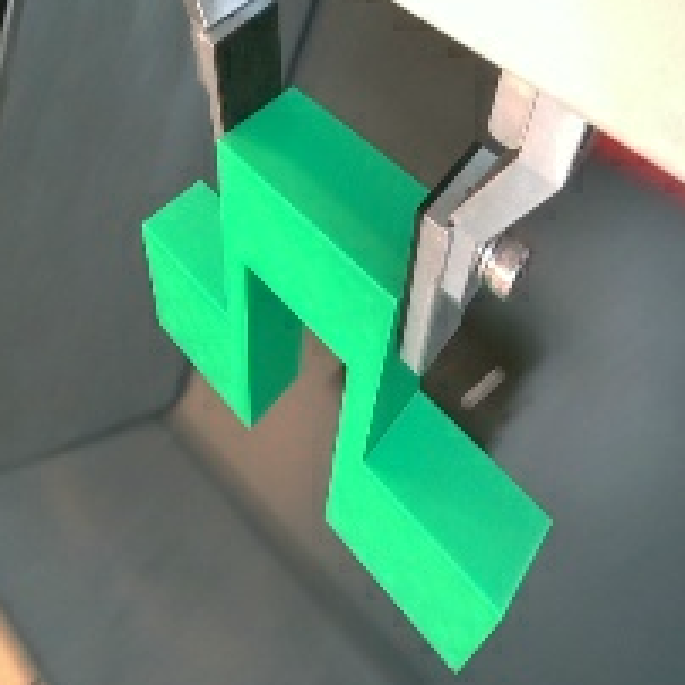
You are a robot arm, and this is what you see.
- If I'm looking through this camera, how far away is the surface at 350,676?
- Around 0.452 m.
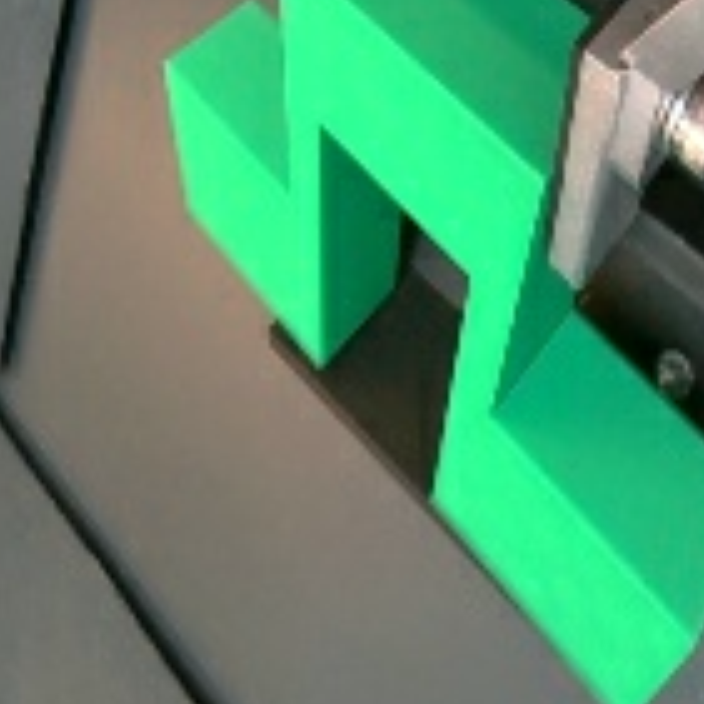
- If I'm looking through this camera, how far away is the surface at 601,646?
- Around 0.169 m.
